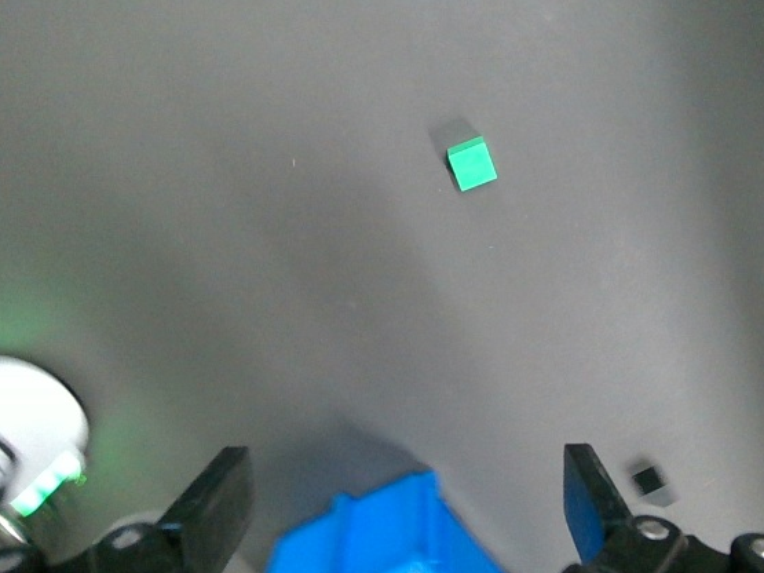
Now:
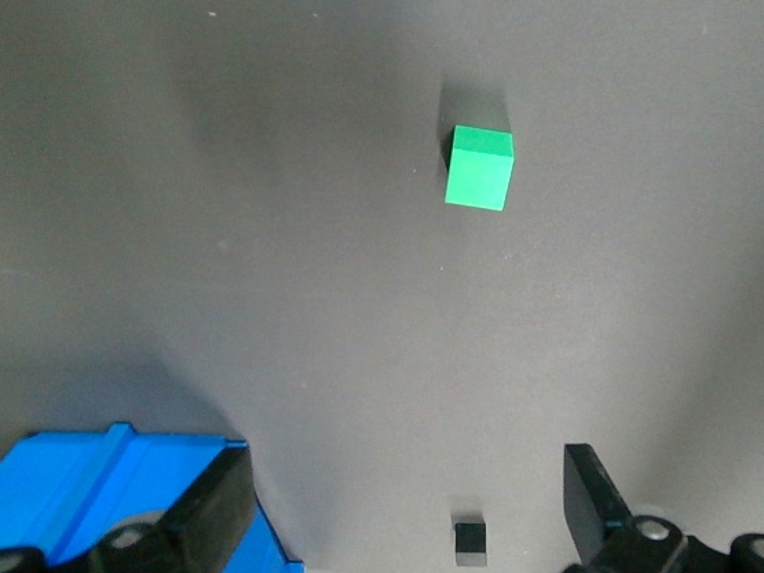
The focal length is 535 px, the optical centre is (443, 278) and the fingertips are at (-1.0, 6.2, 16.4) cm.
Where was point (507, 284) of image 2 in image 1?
[537, 235]
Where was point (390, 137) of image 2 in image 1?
[414, 175]
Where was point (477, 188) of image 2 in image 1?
[476, 173]
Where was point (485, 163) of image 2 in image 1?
[471, 154]
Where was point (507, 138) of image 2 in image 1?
[479, 138]
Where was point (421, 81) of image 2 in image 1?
[416, 136]
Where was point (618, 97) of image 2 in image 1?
[529, 82]
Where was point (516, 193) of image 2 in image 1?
[504, 168]
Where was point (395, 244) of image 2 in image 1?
[451, 243]
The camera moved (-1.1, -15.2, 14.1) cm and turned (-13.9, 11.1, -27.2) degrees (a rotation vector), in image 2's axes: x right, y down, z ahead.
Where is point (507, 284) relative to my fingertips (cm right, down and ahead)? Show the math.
Match in image 1: (537, 235)
Lens distortion: small
With the camera's turn undone = (537, 235) rotated by (13.9, -11.1, 27.2) degrees = (478, 131)
Shift in y = 131 - 284 = -153 px
Pixels from centre = 131 - 278 = -147 px
Depth = (focal length * move down - pixels from centre * move ahead) / shift = (535 * (-15.2) - (-147) * 14.1) / (-153) = (-8132 - (-2072.7)) / (-153) = -6059.3 / (-153) = 39.6 cm
Right of the camera = (x - centre x) * depth / focal length = (507 - 443) * 39.6 / 535 = 4.7 cm
Down from the camera = (y - centre y) * depth / focal length = (284 - 278) * 39.6 / 535 = 0.4 cm
Offset = (right, down, depth) - fingertips = (4.7, 0.4, 39.6) - (-1.0, 6.2, 16.4) = (5.7, -5.8, 23.2) cm
Between the fingers? no
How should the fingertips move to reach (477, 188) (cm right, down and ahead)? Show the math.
Match in image 1: (476, 173)
Lens distortion: small
With the camera's turn undone = (476, 173) rotated by (13.9, -11.1, 27.2) degrees = (454, 38)
Shift in y = 38 - 188 = -150 px
Pixels from centre = 38 - 278 = -240 px
Depth = (focal length * move down - pixels from centre * move ahead) / shift = (535 * (-15.2) - (-240) * 14.1) / (-150) = (-8132 - (-3384)) / (-150) = -4748 / (-150) = 31.7 cm
Right of the camera = (x - centre x) * depth / focal length = (477 - 443) * 31.7 / 535 = 2.0 cm
Down from the camera = (y - centre y) * depth / focal length = (188 - 278) * 31.7 / 535 = -5.3 cm
Offset = (right, down, depth) - fingertips = (2.0, -5.3, 31.7) - (-1.0, 6.2, 16.4) = (3.0, -11.5, 15.3) cm
Between the fingers? no
